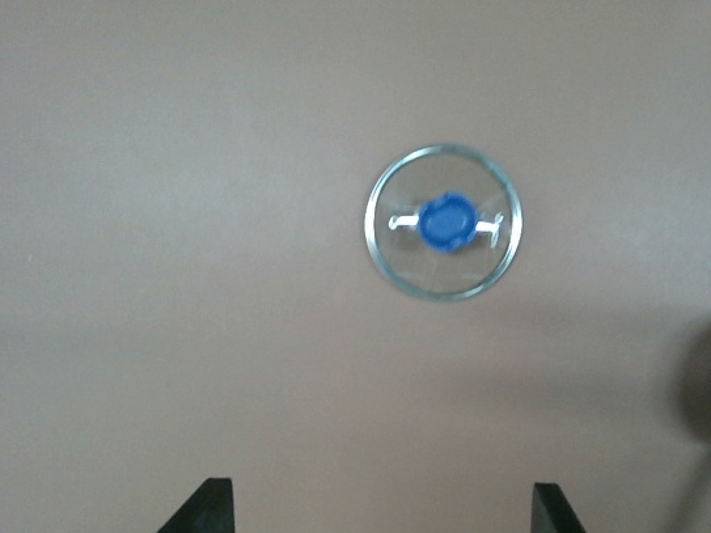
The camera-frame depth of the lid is 0.519 m.
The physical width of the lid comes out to 0.176 m.
